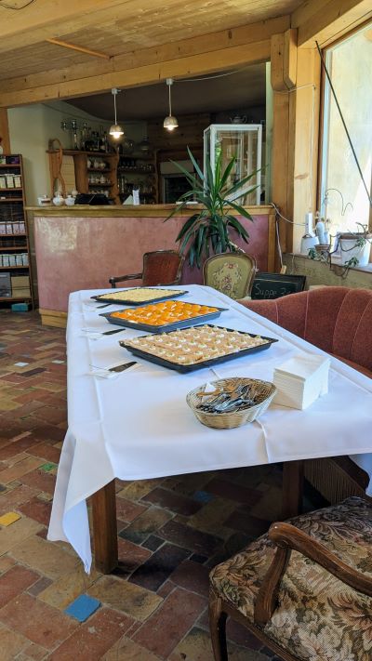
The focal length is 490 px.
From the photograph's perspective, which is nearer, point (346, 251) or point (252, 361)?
point (252, 361)

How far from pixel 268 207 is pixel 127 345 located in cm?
329

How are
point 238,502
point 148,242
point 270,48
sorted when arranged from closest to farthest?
point 238,502 < point 270,48 < point 148,242

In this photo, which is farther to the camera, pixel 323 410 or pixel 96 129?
pixel 96 129

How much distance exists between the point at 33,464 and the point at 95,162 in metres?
6.96

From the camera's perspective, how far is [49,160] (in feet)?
24.4

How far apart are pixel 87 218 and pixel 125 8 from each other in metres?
2.03

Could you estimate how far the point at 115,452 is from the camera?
3.75ft

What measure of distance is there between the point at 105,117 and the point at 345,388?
28.4 feet

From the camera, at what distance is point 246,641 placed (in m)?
1.44

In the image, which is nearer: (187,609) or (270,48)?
(187,609)

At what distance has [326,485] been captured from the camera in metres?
1.93

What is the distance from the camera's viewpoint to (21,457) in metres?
2.57

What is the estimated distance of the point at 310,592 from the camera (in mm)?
1017

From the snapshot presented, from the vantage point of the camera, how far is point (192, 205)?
15.6ft

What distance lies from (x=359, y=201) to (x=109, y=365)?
299 cm

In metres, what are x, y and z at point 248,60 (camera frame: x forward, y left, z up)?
(4.52, -0.58, 2.47)

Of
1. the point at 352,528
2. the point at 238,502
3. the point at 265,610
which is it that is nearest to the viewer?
the point at 265,610

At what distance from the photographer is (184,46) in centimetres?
486

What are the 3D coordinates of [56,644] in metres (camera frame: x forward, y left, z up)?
(1.44, 0.38, -0.92)

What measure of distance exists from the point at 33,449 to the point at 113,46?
427 centimetres

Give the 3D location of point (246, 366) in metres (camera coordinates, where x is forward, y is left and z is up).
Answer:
(1.63, -0.20, -0.12)

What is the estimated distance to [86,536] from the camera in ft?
4.18
